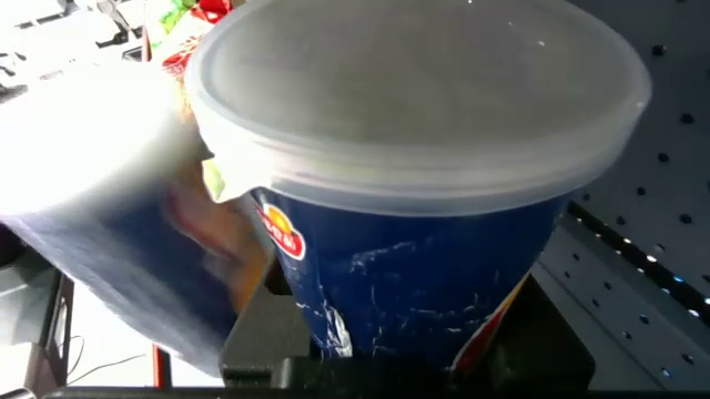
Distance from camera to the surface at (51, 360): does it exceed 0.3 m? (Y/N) Y.
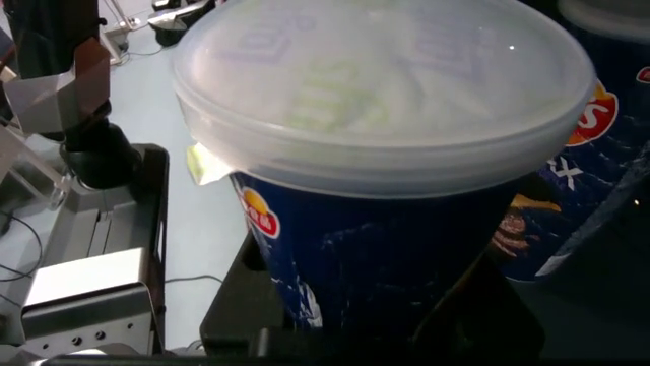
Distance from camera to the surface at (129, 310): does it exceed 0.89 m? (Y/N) N.
